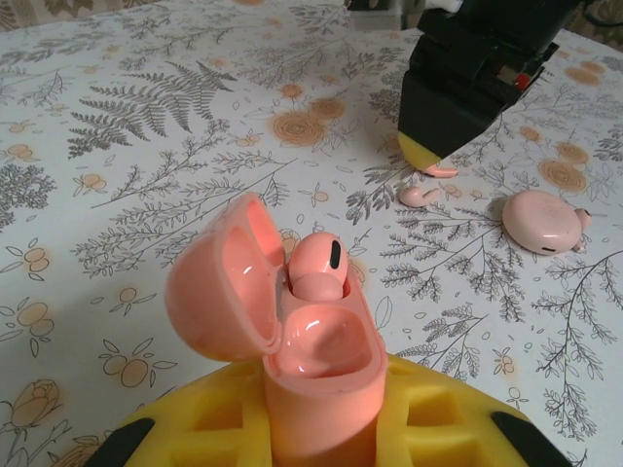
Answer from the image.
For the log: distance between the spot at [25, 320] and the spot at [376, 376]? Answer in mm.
It comes to 192 millimetres.
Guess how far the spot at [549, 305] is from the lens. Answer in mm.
Approximately 224 millimetres.
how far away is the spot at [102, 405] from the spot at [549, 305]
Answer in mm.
Approximately 242 millimetres.
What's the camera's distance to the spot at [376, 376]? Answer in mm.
Somewhere near 61 millimetres.
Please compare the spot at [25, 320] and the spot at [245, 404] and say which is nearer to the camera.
I'd say the spot at [245, 404].
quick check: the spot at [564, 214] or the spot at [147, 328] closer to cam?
The spot at [147, 328] is in front.
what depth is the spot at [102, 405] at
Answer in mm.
Depth: 162 millimetres.
